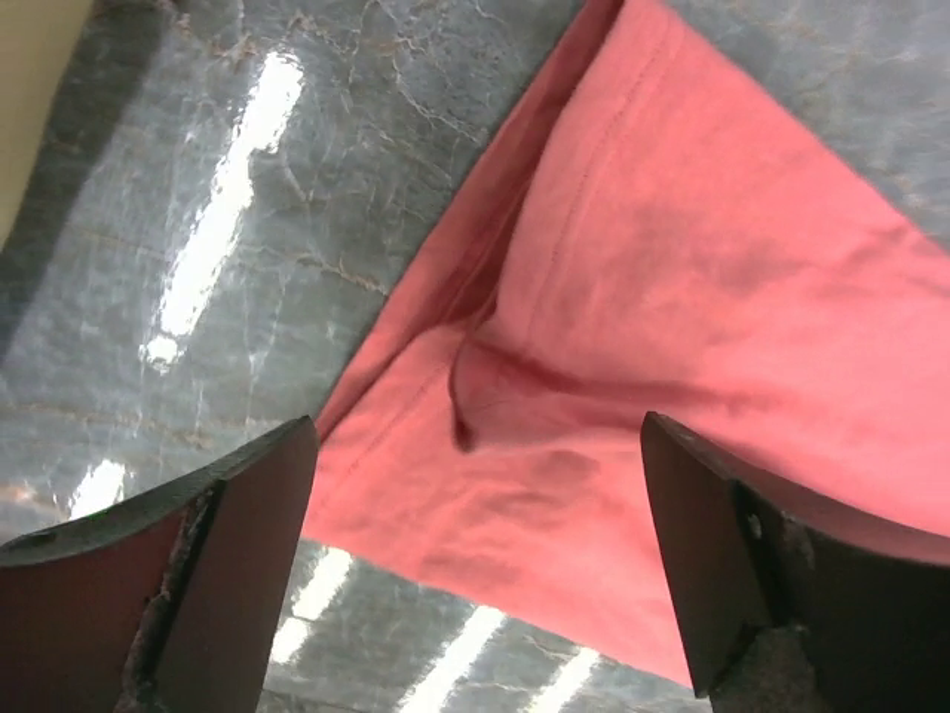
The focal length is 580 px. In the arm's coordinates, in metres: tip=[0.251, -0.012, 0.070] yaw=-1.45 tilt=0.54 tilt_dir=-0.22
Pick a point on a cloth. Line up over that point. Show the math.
Cloth: pixel (655, 245)
Going straight down, the gripper lands at: (446, 356)
Offset right in the picture: about 0.069 m
Offset up in the picture: about 0.036 m
Picture right, in the arm's axes = (cos(yaw), sin(yaw)) = (cos(-1.45), sin(-1.45)) = (0.121, -0.993)
Picture up, in the arm's axes = (-sin(yaw), cos(yaw)) = (0.993, 0.121)
Move = offset right * picture right + offset up * picture up = 0.069 * (0.121, -0.993) + 0.036 * (0.993, 0.121) = (0.044, -0.064) m
New position = tip + move = (0.251, -0.012) + (0.044, -0.064) = (0.295, -0.076) m
Length of the move = sqrt(0.044^2 + (-0.064)^2) = 0.078 m
Lined up before the move (within 0.02 m)? 0.078 >= 0.02, so no
